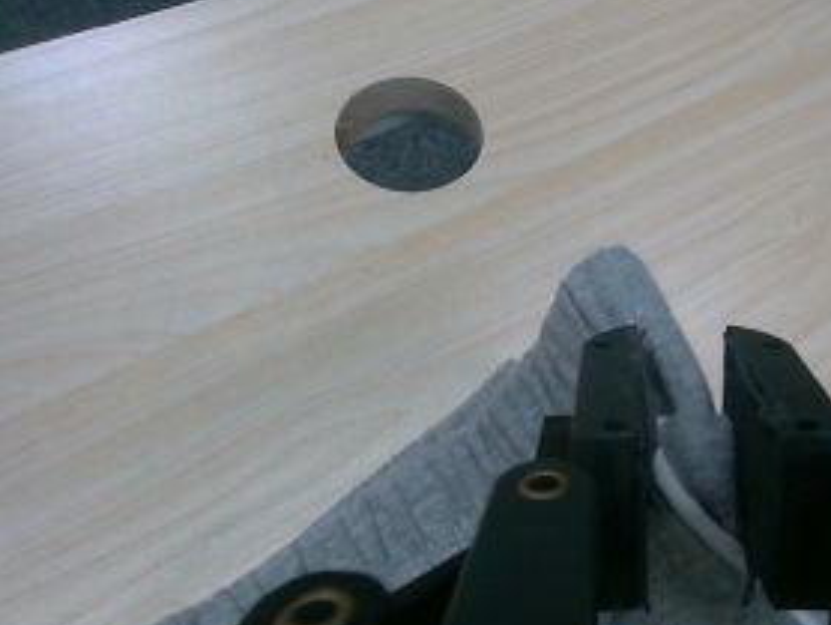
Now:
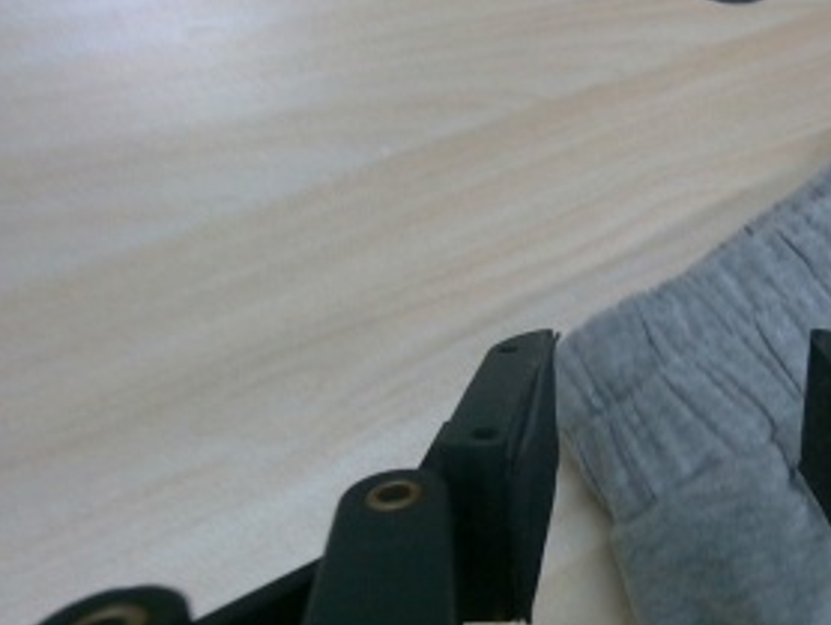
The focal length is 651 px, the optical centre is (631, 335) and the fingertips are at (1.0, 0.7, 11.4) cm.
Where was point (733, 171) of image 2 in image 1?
[392, 392]
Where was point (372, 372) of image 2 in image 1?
out of view
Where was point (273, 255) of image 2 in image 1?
out of view
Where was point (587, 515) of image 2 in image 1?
out of view
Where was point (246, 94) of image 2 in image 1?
out of view
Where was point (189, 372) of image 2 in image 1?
out of view
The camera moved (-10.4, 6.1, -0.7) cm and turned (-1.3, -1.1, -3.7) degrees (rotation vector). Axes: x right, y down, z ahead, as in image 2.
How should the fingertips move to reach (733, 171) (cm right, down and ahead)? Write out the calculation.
Same point in image 1: (392, 392)
Lens distortion: small
With the camera's turn undone = (392, 392) rotated by (1.3, 1.1, 3.7) degrees = (404, 362)
Disparity in x = 404 − 733 = -329 px
Pixels from centre = 404 − 631 = -227 px
Depth = (focal length × move right − pixels from centre × move ahead) ÷ disparity = (651 × (-10.4) − (-227) × (-0.7)) ÷ (-329) = (-6770.4 − 158.9) ÷ (-329) = -6929.3 ÷ (-329) = 21.1 cm
Right of the camera = (x − centre x) × depth ÷ focal length = (733 − 631) × 21.1 ÷ 651 = 3.3 cm
Down from the camera = (y − centre y) × depth ÷ focal length = (171 − 335) × 21.1 ÷ 651 = -5.3 cm
Offset = (right, down, depth) − fingertips = (3.3, -5.3, 21.1) − (1.0, 0.7, 11.4) = (2.3, -6.0, 9.7) cm
Between the fingers? no
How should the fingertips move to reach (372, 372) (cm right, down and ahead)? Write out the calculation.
Same point in image 1: out of view, so can't triangulate
Depth ≈ 16.2 cm
Right of the camera = (x − centre x) × depth ÷ focal length = (372 − 631) × 16.2 ÷ 651 = -6.4 cm
Down from the camera = (y − centre y) × depth ÷ focal length = (372 − 335) × 16.2 ÷ 651 = 0.9 cm
Offset = (right, down, depth) − fingertips = (-6.4, 0.9, 16.2) − (1.0, 0.7, 11.4) = (-7.4, 0.2, 4.8) cm
Between the fingers? no
